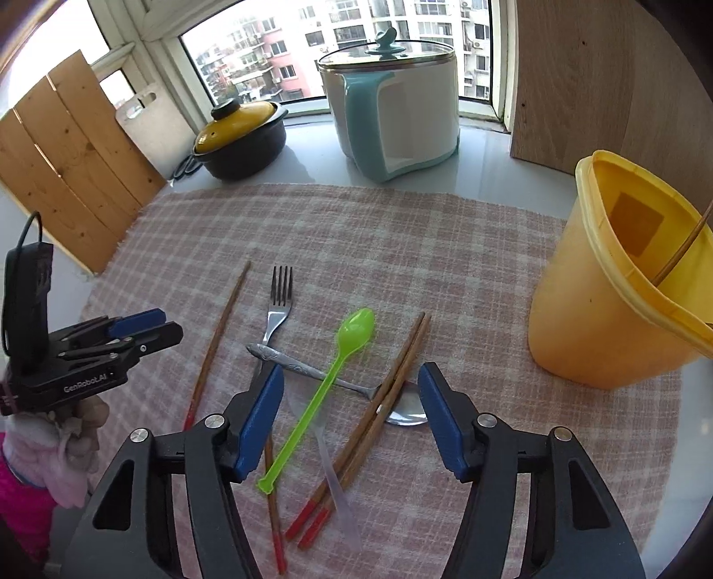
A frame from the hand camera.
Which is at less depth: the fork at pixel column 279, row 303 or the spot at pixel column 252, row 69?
The fork at pixel column 279, row 303
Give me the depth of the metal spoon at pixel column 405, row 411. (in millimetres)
184 mm
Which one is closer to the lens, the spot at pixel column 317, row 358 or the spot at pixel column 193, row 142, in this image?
The spot at pixel column 317, row 358
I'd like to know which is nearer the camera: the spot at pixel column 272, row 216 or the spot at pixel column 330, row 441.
The spot at pixel column 330, row 441
